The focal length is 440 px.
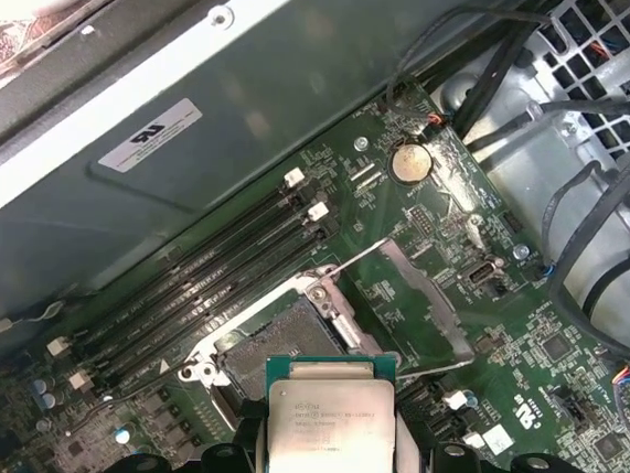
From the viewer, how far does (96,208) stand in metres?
0.144

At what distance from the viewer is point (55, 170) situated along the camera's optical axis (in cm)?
8.7

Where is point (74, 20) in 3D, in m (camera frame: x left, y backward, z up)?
(0.144, -0.261, 0.130)

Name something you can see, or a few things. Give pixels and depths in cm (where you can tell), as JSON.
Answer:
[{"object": "open socket", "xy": [286, 351]}, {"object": "cpu", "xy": [329, 438], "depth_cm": 14.1}]

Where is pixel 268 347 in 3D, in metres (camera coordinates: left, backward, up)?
(0.025, -0.229, -0.059)

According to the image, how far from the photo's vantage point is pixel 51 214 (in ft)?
0.417

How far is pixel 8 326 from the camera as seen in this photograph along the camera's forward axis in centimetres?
19.5

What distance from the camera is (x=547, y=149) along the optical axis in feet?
0.819

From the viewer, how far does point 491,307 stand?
0.232 m

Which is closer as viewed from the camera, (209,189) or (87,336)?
(209,189)

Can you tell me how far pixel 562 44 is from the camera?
22.3cm

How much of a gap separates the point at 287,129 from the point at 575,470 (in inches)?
6.39

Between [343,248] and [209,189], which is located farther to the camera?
[343,248]

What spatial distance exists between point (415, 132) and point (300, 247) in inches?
3.42

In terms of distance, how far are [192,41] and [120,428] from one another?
21.3 centimetres

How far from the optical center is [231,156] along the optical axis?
0.185 meters

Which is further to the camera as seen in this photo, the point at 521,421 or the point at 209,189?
the point at 521,421

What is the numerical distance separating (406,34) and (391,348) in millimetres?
152
